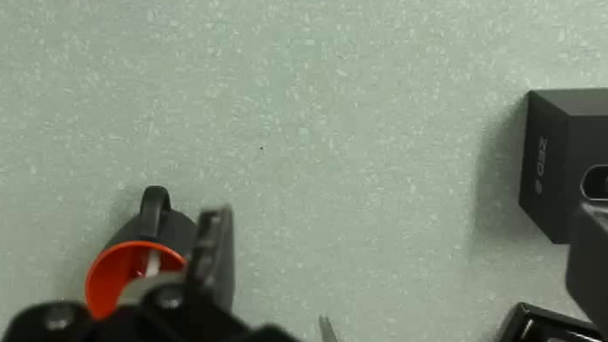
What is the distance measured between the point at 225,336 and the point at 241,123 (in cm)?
43.6

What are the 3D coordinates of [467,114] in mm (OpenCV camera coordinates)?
(133, -46, 527)

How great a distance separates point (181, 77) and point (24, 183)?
0.556 ft

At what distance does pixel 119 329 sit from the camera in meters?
0.113

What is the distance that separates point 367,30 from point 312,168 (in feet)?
0.404

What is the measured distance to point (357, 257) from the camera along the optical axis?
0.569 metres

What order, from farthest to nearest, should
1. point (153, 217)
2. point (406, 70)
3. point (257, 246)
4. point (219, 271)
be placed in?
1. point (257, 246)
2. point (406, 70)
3. point (153, 217)
4. point (219, 271)

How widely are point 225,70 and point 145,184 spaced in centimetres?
12.3

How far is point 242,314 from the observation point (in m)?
0.587

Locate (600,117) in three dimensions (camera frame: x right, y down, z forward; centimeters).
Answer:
(20.7, -3.7, 45.6)

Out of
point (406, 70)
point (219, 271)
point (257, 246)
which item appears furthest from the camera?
point (257, 246)

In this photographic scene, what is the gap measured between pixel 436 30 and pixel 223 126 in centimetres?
18.8

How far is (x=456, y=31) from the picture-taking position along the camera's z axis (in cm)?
50.5

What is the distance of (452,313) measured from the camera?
0.588 metres

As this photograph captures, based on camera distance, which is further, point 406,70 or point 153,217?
point 406,70

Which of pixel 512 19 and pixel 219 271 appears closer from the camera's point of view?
pixel 219 271

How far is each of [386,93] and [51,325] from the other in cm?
43.9

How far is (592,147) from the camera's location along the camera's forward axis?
1.510 ft

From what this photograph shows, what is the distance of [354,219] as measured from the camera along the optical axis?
55.7cm

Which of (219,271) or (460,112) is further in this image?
(460,112)

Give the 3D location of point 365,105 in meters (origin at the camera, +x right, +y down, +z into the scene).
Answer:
(0.050, -0.054, 0.523)

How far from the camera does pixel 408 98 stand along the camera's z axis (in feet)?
1.711

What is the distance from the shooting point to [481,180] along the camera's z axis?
1.790ft
